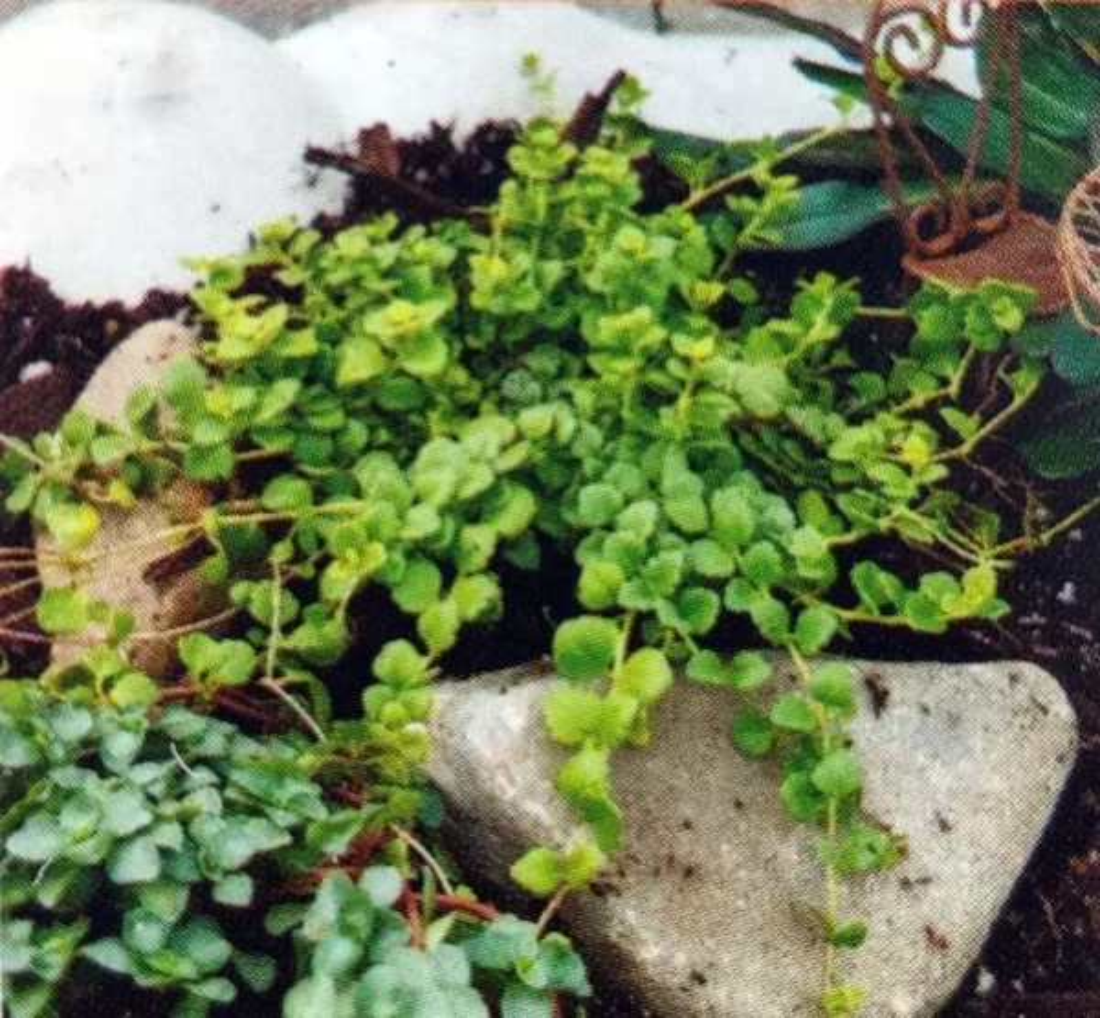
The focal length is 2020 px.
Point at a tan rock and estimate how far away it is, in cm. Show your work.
Location: (136, 523)
Edges: (140, 329), (140, 666)
Size in pixels = 666 − 329 = 337 px
Physical size ≈ 9.5 cm
Distance = focal length × physical size / size in pixels = 2020 × 9.5 / 337 = 56.9 cm
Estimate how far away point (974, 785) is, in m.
0.554
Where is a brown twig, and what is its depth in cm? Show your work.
Location: (591, 114)
Edges: (571, 142), (622, 72)
Size in pixels = √((622 − 571)² + (142 − 72)²) = 87 px
Physical size ≈ 2.8 cm
Distance = focal length × physical size / size in pixels = 2020 × 2.8 / 87 = 65.0 cm
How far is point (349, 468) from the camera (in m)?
0.570
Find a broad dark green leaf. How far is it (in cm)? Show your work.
Location: (957, 123)
Edges: (796, 61), (1082, 175)
Size in pixels = √((1082 − 796)² + (175 − 61)²) = 308 px
Physical size ≈ 9.8 cm
Distance = focal length × physical size / size in pixels = 2020 × 9.8 / 308 = 64.3 cm
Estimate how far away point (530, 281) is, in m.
0.587
